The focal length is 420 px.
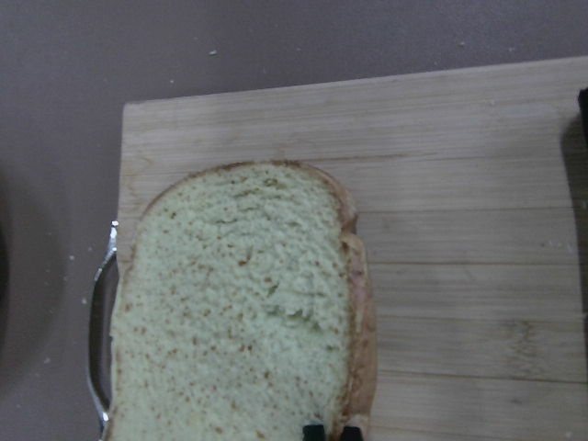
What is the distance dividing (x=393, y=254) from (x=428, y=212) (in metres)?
0.024

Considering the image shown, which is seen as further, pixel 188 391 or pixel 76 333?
pixel 76 333

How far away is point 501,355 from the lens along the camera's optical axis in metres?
0.176

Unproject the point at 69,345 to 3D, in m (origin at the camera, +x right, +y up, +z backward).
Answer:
(-0.128, -0.072, -0.240)

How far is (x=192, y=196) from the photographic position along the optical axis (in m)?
0.182

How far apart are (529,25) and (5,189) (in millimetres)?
310

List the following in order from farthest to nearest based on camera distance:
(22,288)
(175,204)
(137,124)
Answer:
(22,288), (137,124), (175,204)

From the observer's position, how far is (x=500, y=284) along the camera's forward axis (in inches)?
7.07

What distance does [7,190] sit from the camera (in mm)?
266

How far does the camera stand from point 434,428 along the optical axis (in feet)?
0.587

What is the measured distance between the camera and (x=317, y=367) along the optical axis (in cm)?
15.2

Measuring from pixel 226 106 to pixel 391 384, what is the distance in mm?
156

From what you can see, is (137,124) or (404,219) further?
(137,124)

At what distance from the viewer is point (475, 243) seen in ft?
0.603

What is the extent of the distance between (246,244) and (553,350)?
132mm

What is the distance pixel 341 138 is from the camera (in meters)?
0.204

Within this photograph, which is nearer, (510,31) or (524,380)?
(524,380)

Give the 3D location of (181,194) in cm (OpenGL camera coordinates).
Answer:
(-4.9, 1.1, -18.4)

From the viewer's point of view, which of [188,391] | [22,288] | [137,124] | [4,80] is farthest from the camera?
[4,80]

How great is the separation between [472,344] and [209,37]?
0.211 metres

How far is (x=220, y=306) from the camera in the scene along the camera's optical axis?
6.59 inches

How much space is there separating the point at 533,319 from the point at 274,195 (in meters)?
0.118

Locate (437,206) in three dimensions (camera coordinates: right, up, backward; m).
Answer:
(0.064, 0.006, -0.189)
